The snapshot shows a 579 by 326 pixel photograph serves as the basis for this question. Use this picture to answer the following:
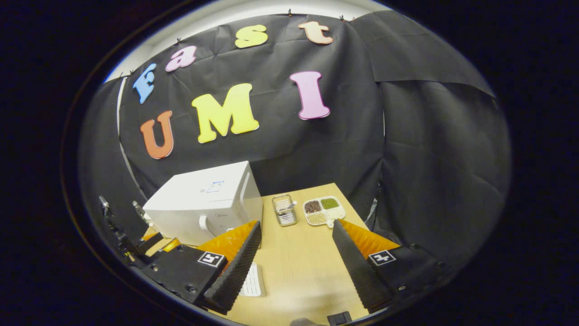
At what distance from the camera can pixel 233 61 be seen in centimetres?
56.2

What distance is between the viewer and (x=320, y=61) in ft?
1.89

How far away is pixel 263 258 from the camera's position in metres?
0.36

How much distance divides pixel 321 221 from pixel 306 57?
90.2 cm

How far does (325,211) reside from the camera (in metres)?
0.52

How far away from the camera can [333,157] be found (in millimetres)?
800

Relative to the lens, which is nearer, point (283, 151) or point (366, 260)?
point (366, 260)

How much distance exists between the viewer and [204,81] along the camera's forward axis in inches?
22.47

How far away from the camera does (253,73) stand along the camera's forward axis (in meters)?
0.61

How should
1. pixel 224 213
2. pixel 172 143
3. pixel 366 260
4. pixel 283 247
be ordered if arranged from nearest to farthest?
pixel 366 260 → pixel 224 213 → pixel 283 247 → pixel 172 143

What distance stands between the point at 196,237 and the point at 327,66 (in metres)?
1.04

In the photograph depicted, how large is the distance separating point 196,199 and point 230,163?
18.11 inches

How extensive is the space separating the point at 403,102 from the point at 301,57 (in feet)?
1.95

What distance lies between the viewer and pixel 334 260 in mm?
321

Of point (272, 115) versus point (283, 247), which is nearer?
point (283, 247)

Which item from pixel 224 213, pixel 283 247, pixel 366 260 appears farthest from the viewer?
pixel 283 247

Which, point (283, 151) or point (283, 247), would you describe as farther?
point (283, 151)

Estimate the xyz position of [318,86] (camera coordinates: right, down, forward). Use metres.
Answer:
(0.137, -0.464, 0.638)

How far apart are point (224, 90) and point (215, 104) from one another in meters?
0.10

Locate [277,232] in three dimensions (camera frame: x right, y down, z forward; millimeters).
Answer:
(-49, 273, 468)

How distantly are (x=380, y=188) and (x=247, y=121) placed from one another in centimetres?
99.1

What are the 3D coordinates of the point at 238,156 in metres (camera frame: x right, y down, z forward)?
(-0.295, -0.059, 0.766)

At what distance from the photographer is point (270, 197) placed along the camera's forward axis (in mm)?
690
